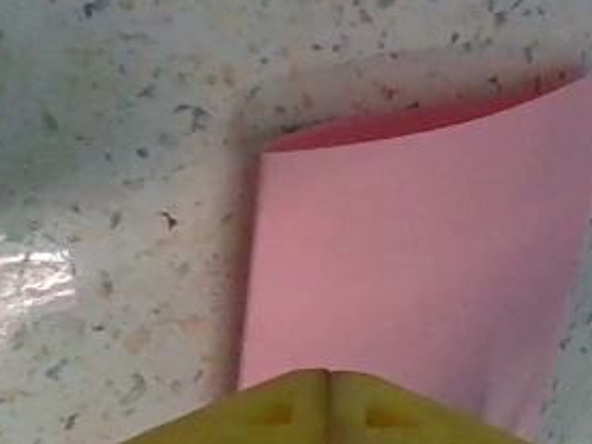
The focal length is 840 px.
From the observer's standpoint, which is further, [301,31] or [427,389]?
[427,389]

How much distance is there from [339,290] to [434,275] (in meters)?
0.02

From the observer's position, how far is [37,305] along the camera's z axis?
0.370ft

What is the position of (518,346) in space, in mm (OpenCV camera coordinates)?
(49, 27, 189)

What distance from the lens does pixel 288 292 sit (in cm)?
13.6

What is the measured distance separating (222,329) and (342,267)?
2.2cm

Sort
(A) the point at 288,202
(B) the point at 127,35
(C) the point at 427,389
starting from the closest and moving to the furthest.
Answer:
1. (B) the point at 127,35
2. (A) the point at 288,202
3. (C) the point at 427,389

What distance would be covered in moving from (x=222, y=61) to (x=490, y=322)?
0.09 meters

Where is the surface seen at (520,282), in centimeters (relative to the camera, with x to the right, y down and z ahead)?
(4.7, 1.2, 17.8)

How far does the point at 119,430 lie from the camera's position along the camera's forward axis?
0.430 feet

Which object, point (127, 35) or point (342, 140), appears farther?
point (342, 140)

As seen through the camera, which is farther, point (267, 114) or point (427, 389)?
point (427, 389)

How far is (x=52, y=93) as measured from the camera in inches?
3.97

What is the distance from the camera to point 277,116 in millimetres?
124

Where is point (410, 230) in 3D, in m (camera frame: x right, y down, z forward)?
(0.020, 0.001, 0.147)

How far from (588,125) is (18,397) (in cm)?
12.3

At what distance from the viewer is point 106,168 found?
110 mm

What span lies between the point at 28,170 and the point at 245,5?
3.6 centimetres

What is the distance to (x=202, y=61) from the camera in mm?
112

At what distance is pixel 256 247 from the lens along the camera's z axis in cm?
13.0

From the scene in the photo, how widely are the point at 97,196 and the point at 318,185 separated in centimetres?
3.6

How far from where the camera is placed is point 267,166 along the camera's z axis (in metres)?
0.12

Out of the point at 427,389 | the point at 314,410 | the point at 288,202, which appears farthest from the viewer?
the point at 427,389
